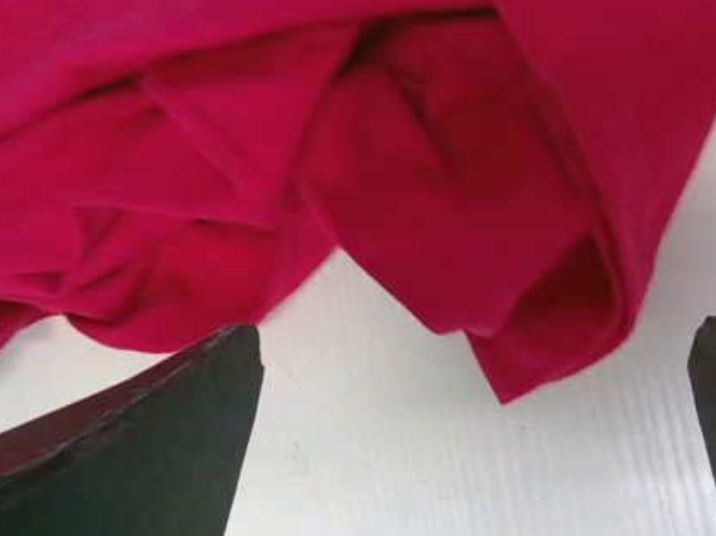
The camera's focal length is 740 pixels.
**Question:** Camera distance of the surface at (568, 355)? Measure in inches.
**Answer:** 8.6 inches

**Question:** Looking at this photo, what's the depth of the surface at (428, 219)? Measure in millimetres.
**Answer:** 214 millimetres

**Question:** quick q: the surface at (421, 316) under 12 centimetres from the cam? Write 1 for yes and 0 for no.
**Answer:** 0

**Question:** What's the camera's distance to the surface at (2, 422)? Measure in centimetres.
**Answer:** 35.3 centimetres

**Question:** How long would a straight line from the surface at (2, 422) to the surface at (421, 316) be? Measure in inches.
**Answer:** 9.1 inches

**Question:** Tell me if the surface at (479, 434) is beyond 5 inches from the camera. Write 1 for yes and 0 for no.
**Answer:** 1

